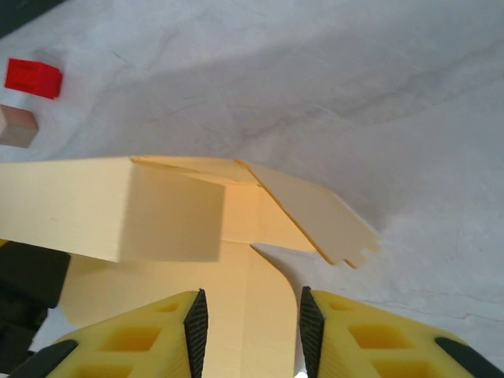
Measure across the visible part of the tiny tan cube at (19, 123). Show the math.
Actual span ~ 4.0 cm
Edges: (19, 109), (19, 146)
Apparent span = 146 - 109 = 37 px
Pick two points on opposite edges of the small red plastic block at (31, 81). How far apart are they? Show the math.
Actual span ~ 3.2 cm
Edges: (29, 93), (37, 61)
Apparent span = sqrt((37 - 29)**2 + (93 - 61)**2) = 33 px
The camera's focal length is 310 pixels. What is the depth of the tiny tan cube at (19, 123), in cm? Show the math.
Distance = focal length * actual span / apparent span = 310 * 4.0 / 37 = 33.5 cm
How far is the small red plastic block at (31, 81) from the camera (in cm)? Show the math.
Distance = focal length * actual span / apparent span = 310 * 3.2 / 33 = 30.1 cm
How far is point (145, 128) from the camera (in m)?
0.254
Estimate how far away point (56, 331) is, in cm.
30.4
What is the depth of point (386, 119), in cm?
16.6
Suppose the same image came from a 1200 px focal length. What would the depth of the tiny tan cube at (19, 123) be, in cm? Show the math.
Distance = focal length * actual span / apparent span = 1200 * 4.0 / 37 = 129.7 cm
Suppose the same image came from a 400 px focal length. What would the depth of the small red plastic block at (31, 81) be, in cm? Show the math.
Distance = focal length * actual span / apparent span = 400 * 3.2 / 33 = 38.8 cm
